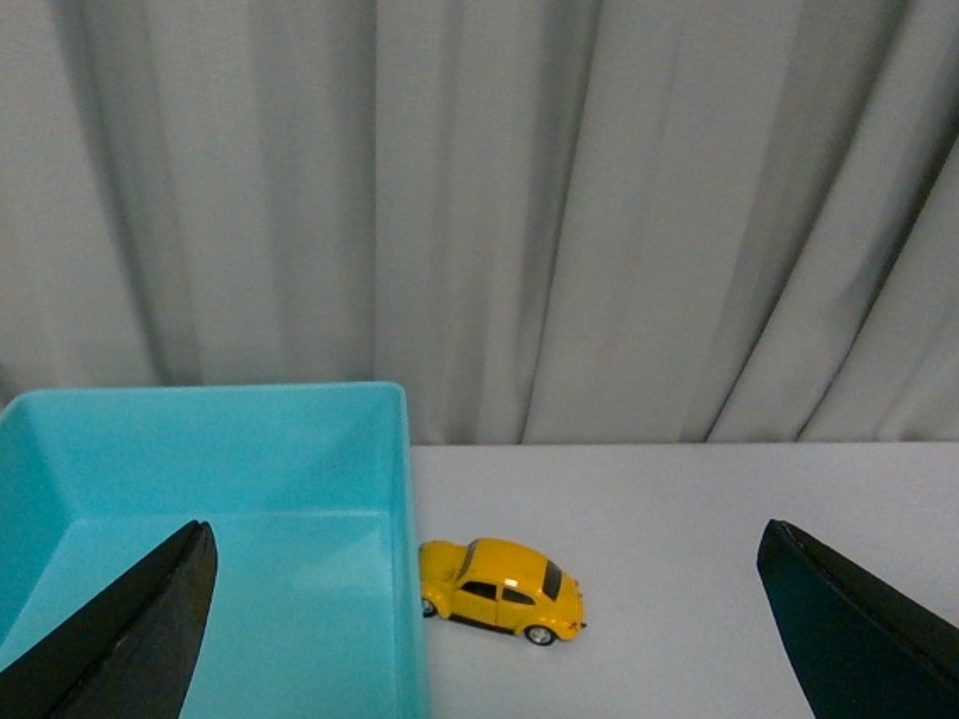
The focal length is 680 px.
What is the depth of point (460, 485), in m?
0.505
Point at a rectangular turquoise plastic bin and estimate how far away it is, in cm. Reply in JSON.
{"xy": [309, 687], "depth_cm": 35.9}
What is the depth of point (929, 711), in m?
0.071
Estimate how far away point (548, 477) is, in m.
0.516
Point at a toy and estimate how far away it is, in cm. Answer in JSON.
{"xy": [497, 585], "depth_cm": 37.8}
